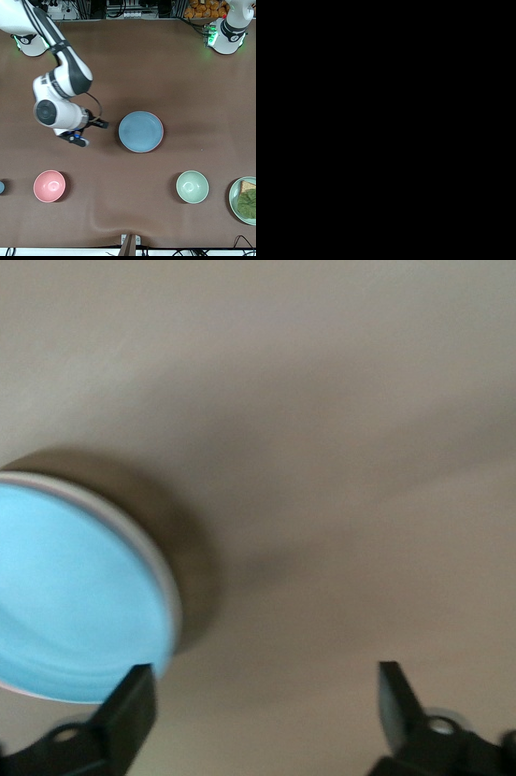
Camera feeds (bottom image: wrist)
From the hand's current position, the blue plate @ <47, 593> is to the left.
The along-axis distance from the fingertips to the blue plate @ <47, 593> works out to 13 cm.
